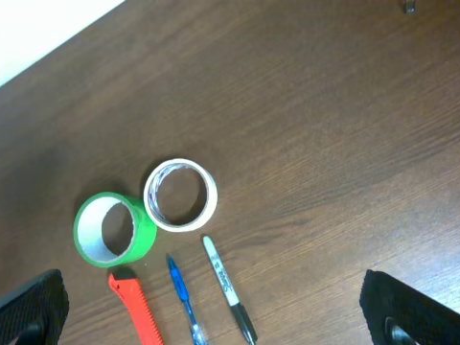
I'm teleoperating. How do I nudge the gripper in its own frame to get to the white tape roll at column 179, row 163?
4.9 centimetres left, 8.3 centimetres down, 29.1 centimetres forward

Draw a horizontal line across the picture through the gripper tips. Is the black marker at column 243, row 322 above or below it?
below

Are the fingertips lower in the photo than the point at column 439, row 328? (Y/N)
N

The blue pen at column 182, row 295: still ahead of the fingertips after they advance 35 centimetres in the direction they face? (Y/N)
N

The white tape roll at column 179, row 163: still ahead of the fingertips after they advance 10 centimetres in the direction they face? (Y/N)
Y

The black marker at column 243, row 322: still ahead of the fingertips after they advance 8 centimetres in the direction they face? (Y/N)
Y

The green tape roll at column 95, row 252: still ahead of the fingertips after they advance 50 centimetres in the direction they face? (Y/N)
N

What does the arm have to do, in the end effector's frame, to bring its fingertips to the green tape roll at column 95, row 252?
15.3 centimetres left, 18.2 centimetres down, 23.8 centimetres forward

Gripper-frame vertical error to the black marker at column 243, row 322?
23.6 centimetres down

